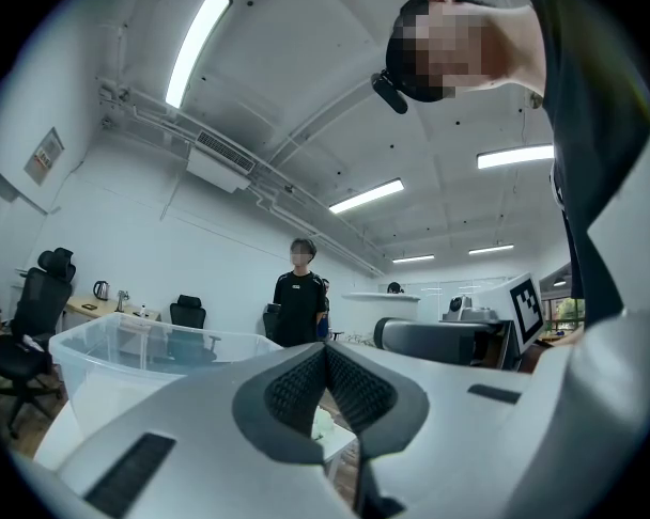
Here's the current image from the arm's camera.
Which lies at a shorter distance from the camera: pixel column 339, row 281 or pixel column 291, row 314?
pixel column 291, row 314
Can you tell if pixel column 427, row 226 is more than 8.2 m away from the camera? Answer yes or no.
No.
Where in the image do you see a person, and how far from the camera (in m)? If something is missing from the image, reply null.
column 300, row 299, 1.34 m
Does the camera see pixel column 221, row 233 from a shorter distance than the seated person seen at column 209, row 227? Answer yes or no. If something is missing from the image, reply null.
null
